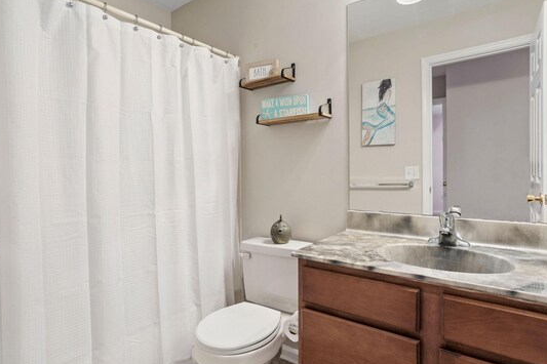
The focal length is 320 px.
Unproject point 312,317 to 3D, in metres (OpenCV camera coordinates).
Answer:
(0.14, 0.51, 1.19)

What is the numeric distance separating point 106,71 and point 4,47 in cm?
38

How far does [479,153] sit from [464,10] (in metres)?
0.64

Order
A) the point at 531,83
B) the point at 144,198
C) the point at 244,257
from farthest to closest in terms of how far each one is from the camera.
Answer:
the point at 244,257
the point at 144,198
the point at 531,83

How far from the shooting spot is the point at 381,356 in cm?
103

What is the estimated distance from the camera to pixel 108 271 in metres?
1.44

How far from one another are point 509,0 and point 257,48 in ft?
4.37

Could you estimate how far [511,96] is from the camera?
1350 mm

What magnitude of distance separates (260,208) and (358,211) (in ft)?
2.26

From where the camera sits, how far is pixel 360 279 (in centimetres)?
109

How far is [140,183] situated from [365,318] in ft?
3.98

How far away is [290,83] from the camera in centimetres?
195

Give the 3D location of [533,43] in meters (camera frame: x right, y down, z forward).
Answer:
(1.04, -0.55, 1.30)

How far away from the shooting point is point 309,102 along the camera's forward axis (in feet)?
6.10

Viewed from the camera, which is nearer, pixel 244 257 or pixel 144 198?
pixel 144 198

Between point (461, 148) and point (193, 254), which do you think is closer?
point (461, 148)

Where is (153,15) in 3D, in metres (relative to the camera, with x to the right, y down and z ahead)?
(-0.94, -1.30, 2.45)

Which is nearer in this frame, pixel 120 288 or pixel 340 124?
pixel 120 288

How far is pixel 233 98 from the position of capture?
2121 mm

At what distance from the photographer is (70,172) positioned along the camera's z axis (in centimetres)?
133

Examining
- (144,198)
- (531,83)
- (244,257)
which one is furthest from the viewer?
(244,257)

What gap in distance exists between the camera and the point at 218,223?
2.00 m

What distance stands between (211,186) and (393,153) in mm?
1064
